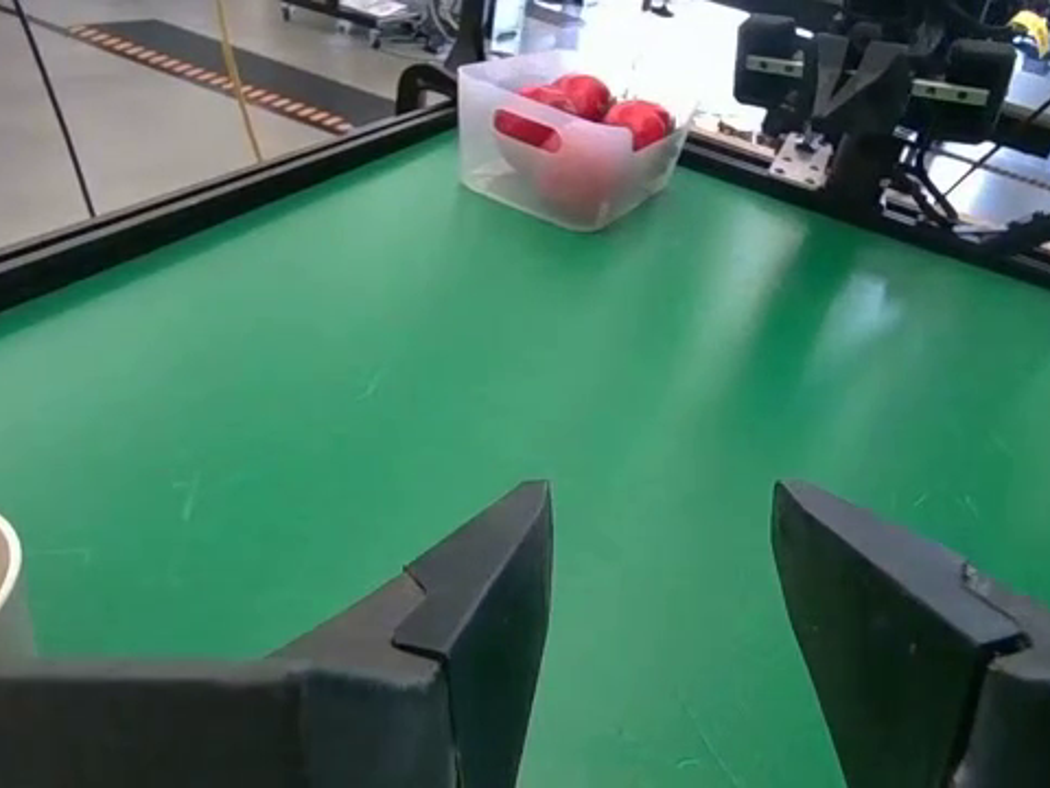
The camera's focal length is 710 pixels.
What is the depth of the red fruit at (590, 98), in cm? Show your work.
Real size ≈ 4.7 cm
Edges: (567, 74), (605, 113)
Size in pixels = √((605 − 567)² + (113 − 74)²) = 54 px
Depth = focal length × real size / size in pixels = 710 × 4.7 / 54 = 61.8 cm
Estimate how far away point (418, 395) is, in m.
0.343
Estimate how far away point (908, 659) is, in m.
0.069
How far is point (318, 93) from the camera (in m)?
2.918
